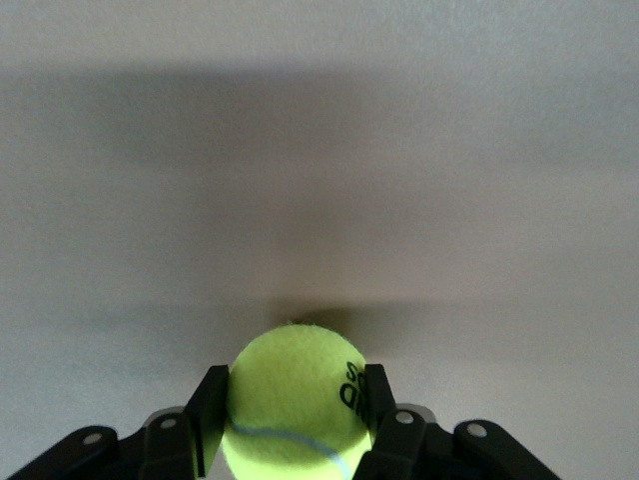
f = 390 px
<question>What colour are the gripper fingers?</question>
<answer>The gripper fingers are black.</answer>
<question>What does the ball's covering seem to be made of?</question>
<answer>Fuzzy felt.</answer>
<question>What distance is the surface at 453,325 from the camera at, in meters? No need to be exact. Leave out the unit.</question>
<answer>0.18</answer>
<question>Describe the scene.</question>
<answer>A black two-fingered gripper holds a yellow-green tennis ball at the bottom of the view. Behind it is a plain grey surface with soft, blurry shadows. Nothing else is in sight.</answer>
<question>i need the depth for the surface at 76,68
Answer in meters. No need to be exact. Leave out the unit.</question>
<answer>0.13</answer>
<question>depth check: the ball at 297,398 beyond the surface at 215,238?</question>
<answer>No</answer>
